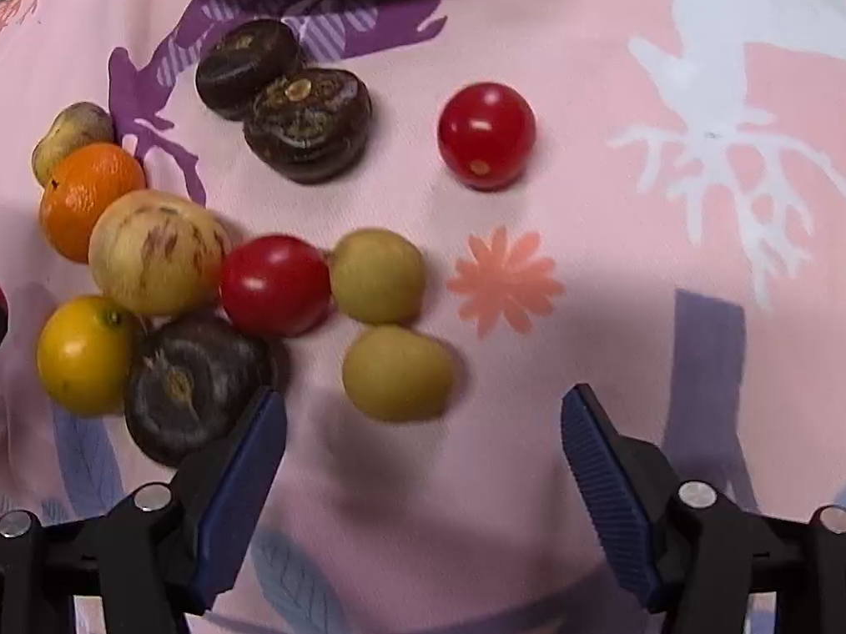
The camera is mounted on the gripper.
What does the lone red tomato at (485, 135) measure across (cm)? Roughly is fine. It measures about 3 cm.
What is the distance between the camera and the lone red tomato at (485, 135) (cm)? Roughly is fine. The lone red tomato at (485, 135) sits about 14 cm away.
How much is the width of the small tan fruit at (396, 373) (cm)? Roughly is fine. About 3 cm across.
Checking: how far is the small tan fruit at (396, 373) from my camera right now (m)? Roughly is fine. Somewhere near 0.12 m.
